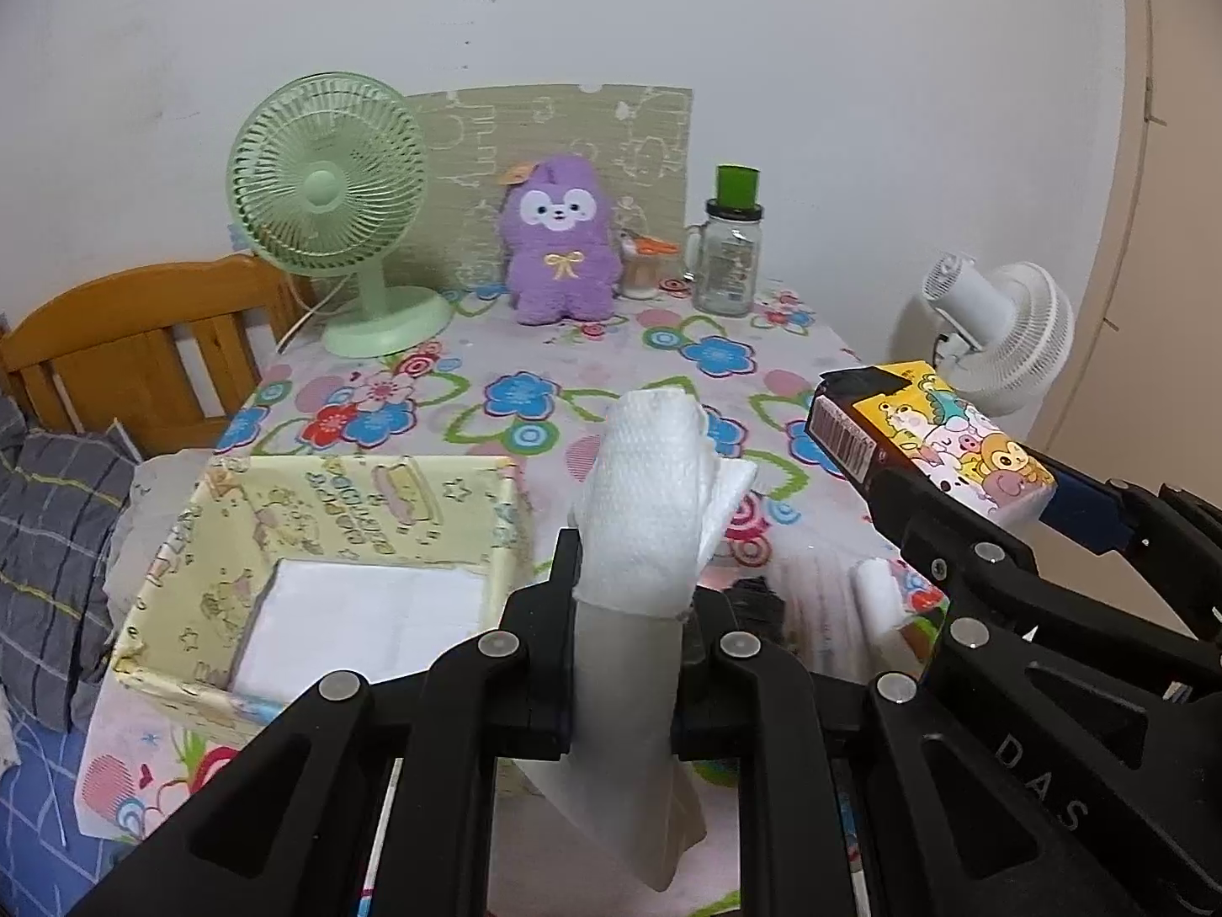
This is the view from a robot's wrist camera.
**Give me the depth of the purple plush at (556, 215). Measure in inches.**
The camera sees the purple plush at (556, 215) at a depth of 23.1 in.

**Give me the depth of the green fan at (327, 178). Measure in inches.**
The camera sees the green fan at (327, 178) at a depth of 15.4 in.

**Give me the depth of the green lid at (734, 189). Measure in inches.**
The camera sees the green lid at (734, 189) at a depth of 22.0 in.

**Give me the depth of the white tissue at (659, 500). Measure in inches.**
The camera sees the white tissue at (659, 500) at a depth of 3.0 in.

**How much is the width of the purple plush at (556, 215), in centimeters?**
The width across the purple plush at (556, 215) works out to 12.6 cm.

